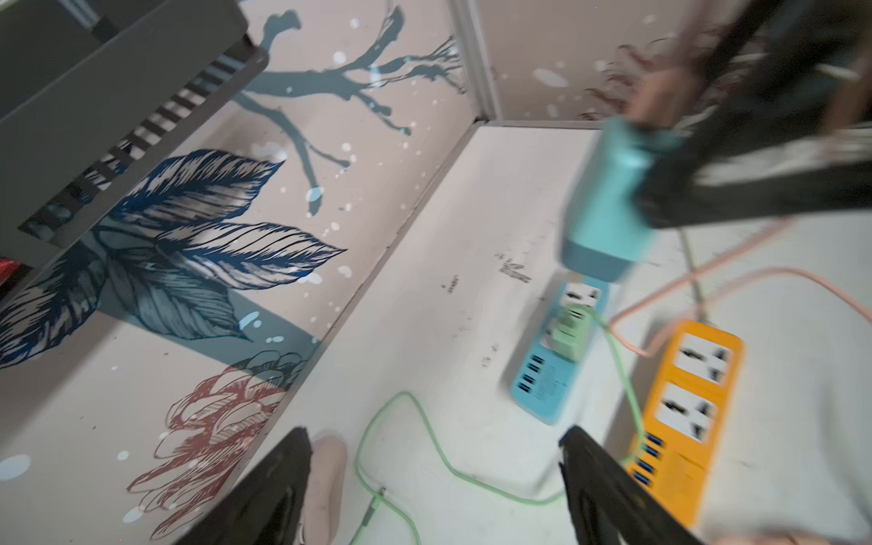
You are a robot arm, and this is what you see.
Getting the TCP in line with the teal charger at x=606, y=233 takes 6.0 centimetres to the right and 4.9 centimetres up.
The orange power strip at x=695, y=383 is positioned to the gripper's right.
The sideways correction needed to align the end effector with the blue power strip at x=546, y=375 is 11.5 centimetres to the right.
Projected onto the approach axis, the distance from the fingertips to the teal charger at x=606, y=233 comes to 3.8 centimetres.
The axial distance from the jaws to the blue power strip at x=546, y=375 is 17.1 centimetres.
